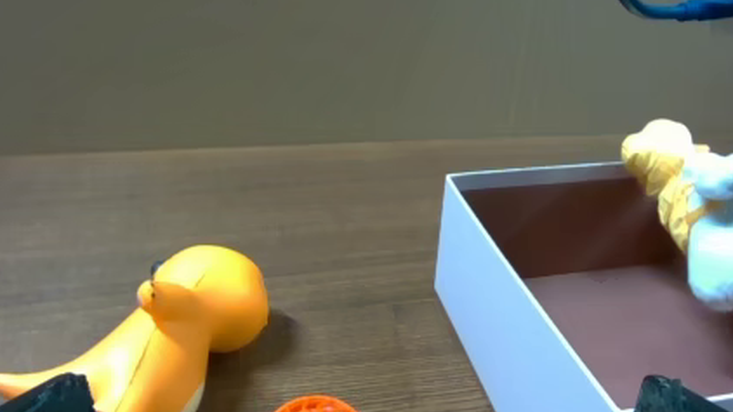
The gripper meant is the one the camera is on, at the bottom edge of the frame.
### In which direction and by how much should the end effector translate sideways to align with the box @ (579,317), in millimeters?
right: 145 millimeters

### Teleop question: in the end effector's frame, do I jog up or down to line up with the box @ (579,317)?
down

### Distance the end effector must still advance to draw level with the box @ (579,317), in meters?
0.239 meters

